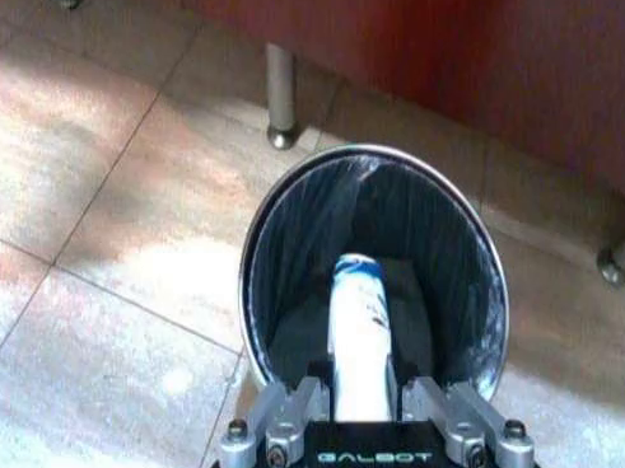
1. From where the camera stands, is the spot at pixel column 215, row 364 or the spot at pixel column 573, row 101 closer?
The spot at pixel column 573, row 101
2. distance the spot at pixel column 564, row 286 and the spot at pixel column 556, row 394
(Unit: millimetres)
Around 152 mm
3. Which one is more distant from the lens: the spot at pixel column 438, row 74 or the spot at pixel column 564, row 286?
The spot at pixel column 564, row 286
